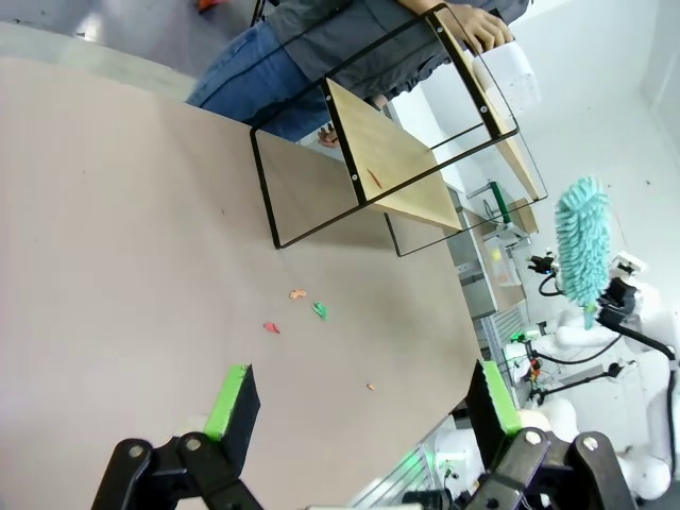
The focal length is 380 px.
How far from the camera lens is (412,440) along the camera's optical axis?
697mm

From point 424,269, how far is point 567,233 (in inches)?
21.84

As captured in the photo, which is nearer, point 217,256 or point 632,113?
point 217,256

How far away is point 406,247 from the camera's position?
1010mm

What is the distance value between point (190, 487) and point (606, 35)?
351.8 cm

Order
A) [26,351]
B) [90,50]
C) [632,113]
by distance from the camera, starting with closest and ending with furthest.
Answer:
[26,351] → [90,50] → [632,113]

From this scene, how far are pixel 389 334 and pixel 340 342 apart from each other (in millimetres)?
172

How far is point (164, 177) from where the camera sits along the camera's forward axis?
17.58 inches

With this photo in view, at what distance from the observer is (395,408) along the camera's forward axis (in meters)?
0.692

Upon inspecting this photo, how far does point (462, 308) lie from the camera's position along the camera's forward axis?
4.069 feet

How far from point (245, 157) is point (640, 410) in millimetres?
3813

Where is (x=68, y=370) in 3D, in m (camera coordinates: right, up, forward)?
(-0.253, -0.086, 0.276)

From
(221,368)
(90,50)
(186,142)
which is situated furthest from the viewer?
(90,50)

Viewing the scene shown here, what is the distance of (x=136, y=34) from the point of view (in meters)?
1.266

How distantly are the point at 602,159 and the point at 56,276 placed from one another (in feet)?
13.393

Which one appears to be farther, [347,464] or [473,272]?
[473,272]

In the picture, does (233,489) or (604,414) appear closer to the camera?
(233,489)

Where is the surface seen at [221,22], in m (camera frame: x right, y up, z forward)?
(-0.741, 1.480, 1.831)

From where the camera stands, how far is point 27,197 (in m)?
0.283

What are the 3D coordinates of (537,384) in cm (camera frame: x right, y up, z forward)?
(133.5, -77.0, 241.0)

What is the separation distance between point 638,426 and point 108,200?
13.221ft

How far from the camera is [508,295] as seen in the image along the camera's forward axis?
240.0 centimetres

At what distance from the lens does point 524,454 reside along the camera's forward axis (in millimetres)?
81
